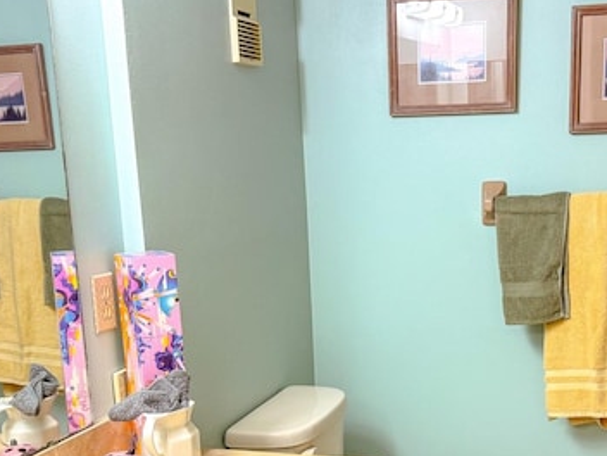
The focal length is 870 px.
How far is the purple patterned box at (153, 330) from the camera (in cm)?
171.4
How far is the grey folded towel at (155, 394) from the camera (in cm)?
164.8
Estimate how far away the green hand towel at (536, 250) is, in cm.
240.2
